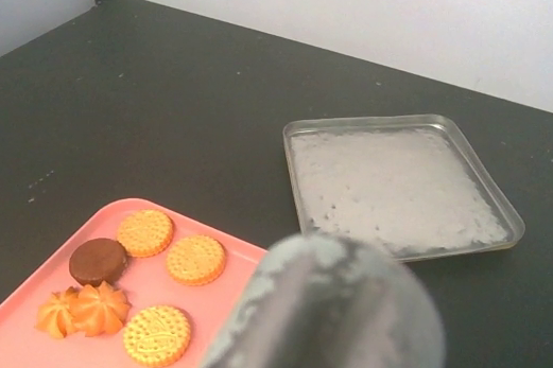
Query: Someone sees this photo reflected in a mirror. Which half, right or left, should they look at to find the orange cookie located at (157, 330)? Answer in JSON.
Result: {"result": "right"}
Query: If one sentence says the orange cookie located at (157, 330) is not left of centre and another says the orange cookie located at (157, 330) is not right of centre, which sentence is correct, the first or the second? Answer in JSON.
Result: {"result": "the second"}
